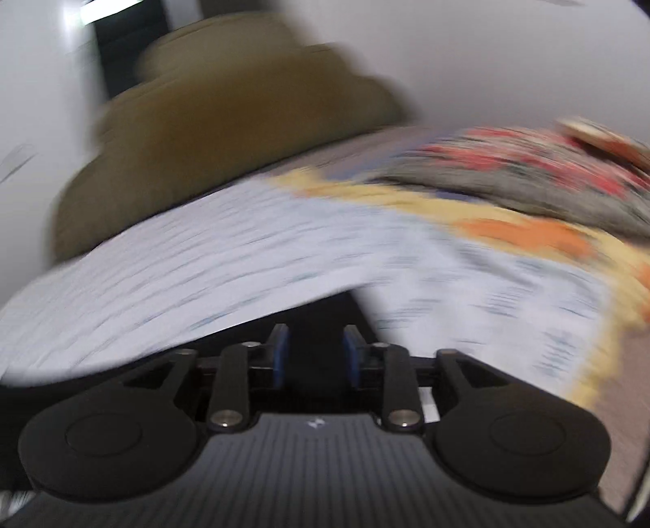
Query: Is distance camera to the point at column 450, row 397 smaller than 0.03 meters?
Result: no
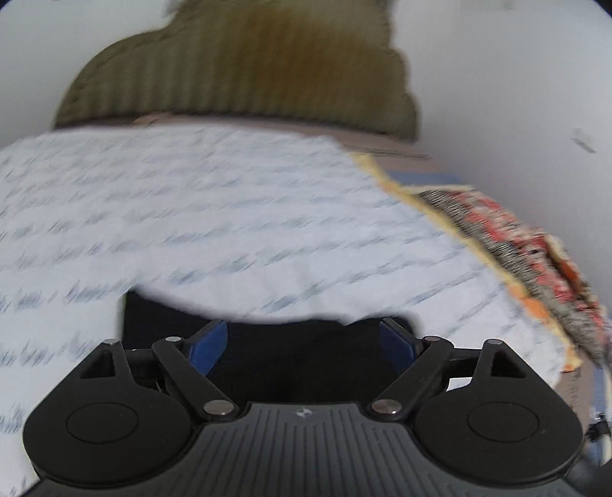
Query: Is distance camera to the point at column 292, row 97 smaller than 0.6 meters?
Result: no
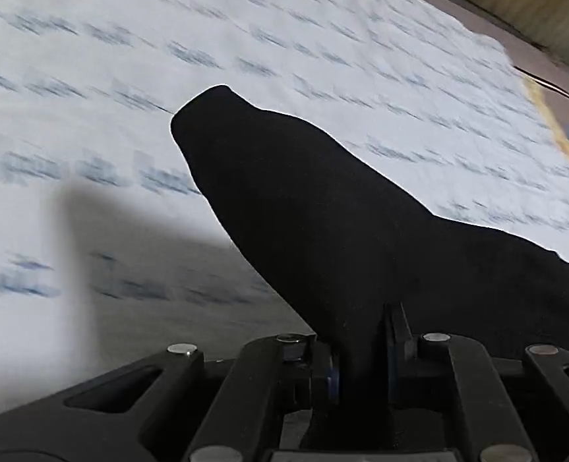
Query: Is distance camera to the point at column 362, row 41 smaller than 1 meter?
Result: yes
